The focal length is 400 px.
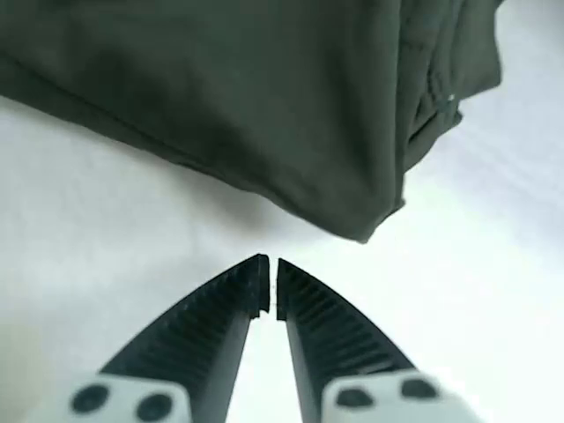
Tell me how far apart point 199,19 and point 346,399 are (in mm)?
107

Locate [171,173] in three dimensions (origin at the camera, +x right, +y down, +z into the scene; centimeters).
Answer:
(-4.1, -1.3, 13.7)

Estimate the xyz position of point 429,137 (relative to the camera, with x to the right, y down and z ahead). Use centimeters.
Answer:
(4.8, -2.6, 13.9)

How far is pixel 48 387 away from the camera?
13.8 cm

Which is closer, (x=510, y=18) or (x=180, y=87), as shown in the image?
(x=180, y=87)

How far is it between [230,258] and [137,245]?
3.2cm

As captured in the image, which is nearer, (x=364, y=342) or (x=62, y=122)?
(x=364, y=342)

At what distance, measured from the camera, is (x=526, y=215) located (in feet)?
0.497

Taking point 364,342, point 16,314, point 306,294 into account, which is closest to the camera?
point 364,342

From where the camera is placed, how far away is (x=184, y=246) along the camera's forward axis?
139 millimetres

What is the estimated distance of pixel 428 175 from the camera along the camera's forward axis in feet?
0.480

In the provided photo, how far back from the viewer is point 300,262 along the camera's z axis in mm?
144

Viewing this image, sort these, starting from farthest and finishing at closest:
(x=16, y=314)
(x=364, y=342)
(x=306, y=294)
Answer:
(x=16, y=314)
(x=306, y=294)
(x=364, y=342)

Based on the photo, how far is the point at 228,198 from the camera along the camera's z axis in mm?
140

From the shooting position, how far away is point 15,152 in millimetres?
131

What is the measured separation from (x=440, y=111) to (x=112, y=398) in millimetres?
124

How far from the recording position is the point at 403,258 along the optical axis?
0.485ft

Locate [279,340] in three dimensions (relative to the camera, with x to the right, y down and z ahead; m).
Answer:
(-0.004, 0.047, 0.145)

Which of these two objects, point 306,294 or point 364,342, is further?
point 306,294

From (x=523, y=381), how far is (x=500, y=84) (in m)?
0.115

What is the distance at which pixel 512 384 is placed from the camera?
15.7 centimetres

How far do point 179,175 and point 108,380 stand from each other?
0.252 ft

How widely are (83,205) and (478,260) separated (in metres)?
0.144
